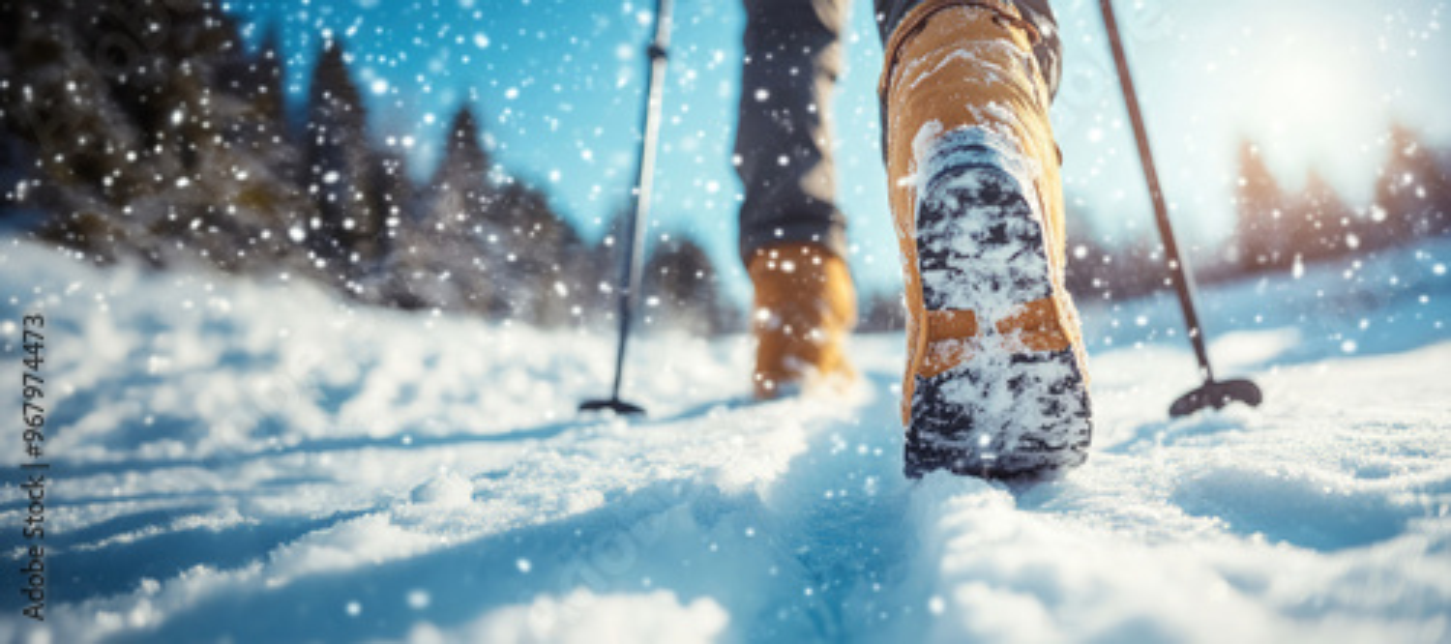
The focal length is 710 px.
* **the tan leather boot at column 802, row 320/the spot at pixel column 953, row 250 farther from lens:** the tan leather boot at column 802, row 320
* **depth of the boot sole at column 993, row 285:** 44.9 centimeters
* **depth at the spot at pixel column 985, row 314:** 44.7 centimeters
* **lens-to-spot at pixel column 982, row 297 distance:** 44.8 centimeters
